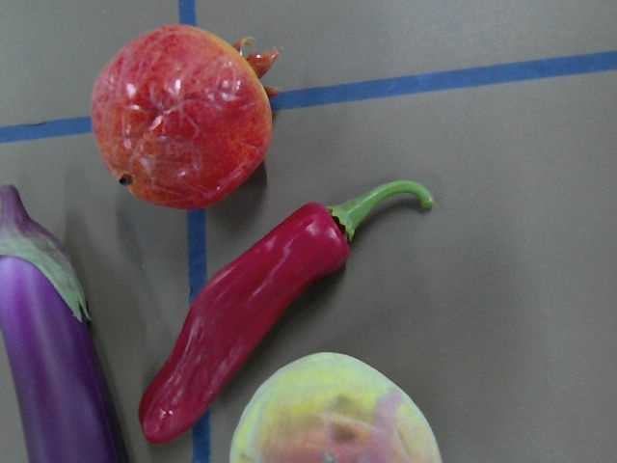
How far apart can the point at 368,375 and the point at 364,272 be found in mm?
62

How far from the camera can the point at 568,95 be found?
0.223m

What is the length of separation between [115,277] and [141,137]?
0.101 meters

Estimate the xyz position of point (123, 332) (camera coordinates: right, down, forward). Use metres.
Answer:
(-0.099, 0.055, 0.239)

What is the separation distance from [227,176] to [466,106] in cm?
12.8

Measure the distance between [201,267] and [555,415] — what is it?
0.188 metres

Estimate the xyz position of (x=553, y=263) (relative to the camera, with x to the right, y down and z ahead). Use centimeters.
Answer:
(11.8, 1.6, 21.5)

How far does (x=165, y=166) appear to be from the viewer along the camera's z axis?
0.591ft

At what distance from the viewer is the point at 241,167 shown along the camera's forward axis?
19.7 cm

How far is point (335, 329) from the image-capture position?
0.737 feet

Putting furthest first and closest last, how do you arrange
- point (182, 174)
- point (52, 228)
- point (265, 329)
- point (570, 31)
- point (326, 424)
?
point (52, 228) > point (570, 31) > point (265, 329) > point (182, 174) > point (326, 424)

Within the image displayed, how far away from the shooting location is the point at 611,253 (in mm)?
212

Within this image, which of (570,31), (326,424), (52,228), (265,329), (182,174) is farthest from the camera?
(52,228)

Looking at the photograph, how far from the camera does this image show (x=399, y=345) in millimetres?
220

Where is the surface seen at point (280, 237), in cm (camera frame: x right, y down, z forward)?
(-1.3, 0.4, 20.1)

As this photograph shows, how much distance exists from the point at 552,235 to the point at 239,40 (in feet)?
0.638

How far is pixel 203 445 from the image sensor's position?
0.226 m

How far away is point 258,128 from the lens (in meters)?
0.197

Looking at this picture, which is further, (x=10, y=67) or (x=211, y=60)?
(x=10, y=67)

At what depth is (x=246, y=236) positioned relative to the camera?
0.776ft

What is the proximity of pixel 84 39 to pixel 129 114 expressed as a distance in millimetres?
131

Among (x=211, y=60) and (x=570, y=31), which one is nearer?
(x=211, y=60)

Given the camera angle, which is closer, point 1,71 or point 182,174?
point 182,174
